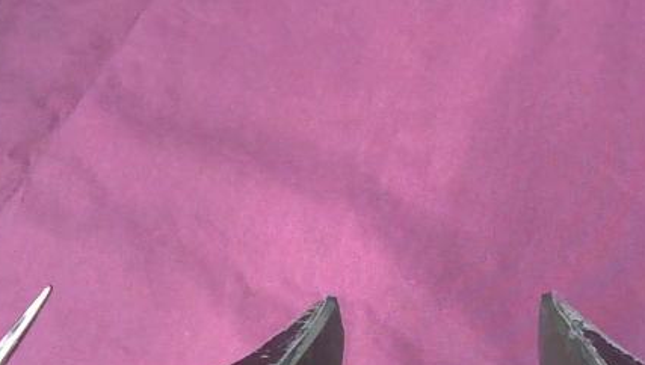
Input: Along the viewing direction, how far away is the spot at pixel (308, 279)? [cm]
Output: Seen from the camera, the spot at pixel (308, 279) lies at a depth of 28 cm.
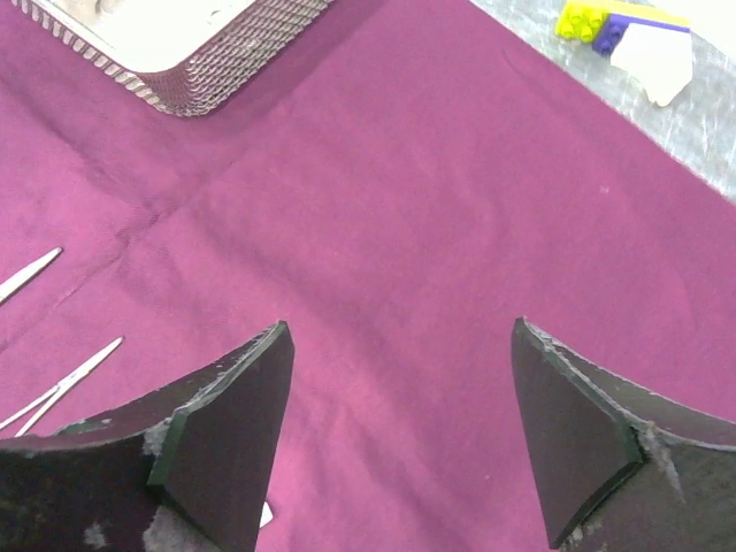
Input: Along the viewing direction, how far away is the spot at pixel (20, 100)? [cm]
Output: Seen from the camera, the spot at pixel (20, 100) lies at a depth of 36 cm.
